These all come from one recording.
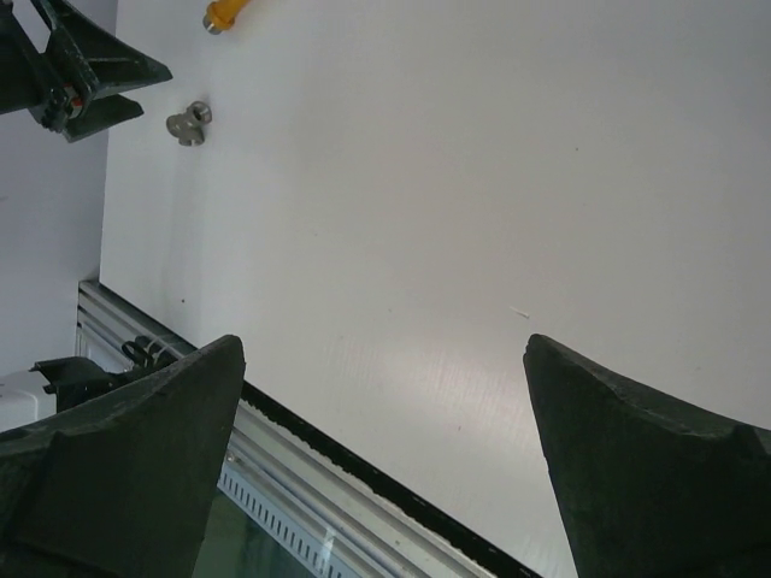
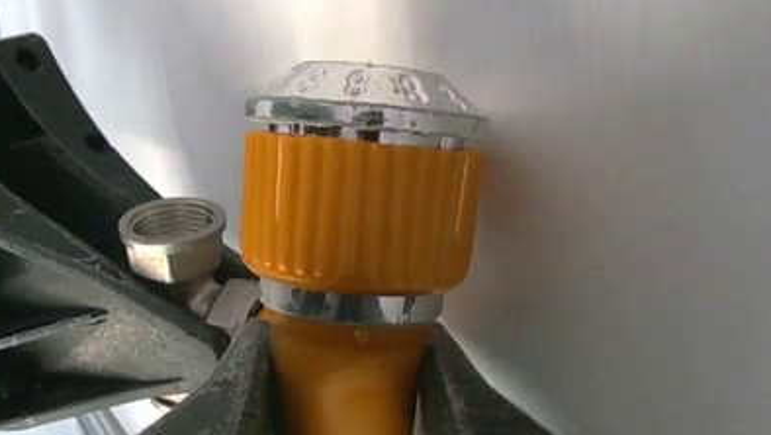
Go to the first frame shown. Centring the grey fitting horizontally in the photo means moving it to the right.
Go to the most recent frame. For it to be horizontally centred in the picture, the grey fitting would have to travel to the right.
